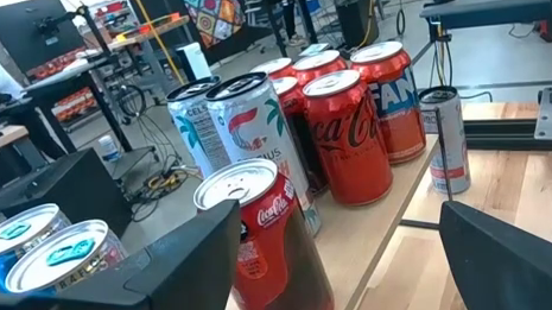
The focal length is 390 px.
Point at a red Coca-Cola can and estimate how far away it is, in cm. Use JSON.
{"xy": [341, 111], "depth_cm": 33.5}
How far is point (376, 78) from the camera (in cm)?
38.1
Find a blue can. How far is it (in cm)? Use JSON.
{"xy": [19, 234], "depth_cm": 23.8}
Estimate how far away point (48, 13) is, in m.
2.745
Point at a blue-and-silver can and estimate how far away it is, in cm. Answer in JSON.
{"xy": [82, 251], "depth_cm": 19.8}
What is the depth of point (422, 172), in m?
0.411
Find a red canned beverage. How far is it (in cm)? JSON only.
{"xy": [380, 61], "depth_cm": 38.0}
